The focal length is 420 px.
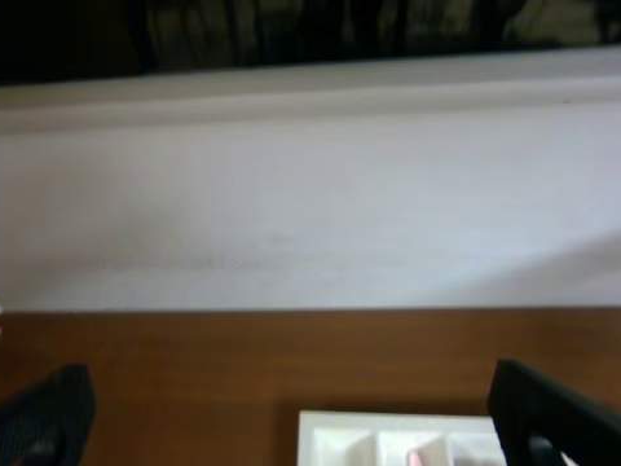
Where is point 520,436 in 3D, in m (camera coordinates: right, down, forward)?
(0.042, 0.041, 0.085)

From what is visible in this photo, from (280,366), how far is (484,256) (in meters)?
0.328

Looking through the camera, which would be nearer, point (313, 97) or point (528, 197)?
point (313, 97)

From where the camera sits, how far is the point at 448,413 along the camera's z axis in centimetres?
56.2

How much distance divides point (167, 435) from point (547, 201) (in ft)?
1.865

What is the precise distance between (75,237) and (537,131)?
0.573 meters

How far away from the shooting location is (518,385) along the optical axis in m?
0.086

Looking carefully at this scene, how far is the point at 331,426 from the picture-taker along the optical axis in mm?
514

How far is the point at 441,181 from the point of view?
0.476 metres

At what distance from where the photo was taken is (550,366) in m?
0.596

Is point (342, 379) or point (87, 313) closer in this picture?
point (342, 379)

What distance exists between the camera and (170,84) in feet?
1.278

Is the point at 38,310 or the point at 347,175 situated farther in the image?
the point at 38,310

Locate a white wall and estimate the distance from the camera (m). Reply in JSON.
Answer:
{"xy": [294, 207], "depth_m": 0.510}

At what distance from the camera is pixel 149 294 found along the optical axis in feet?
2.167

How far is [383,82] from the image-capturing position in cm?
38.3

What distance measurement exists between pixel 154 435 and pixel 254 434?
0.138 m

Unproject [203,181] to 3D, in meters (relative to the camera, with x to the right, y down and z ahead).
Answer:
(-0.124, -0.059, 0.481)
